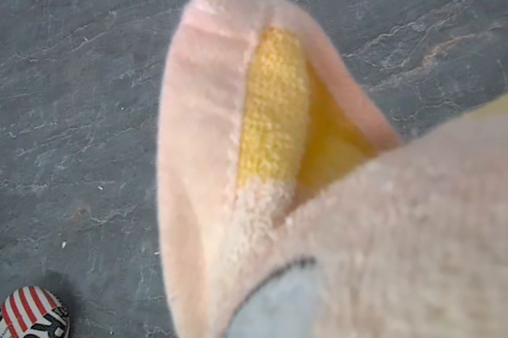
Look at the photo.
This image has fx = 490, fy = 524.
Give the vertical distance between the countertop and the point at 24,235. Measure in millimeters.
Its height is 0 mm.

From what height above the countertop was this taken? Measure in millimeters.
It's 332 mm up.

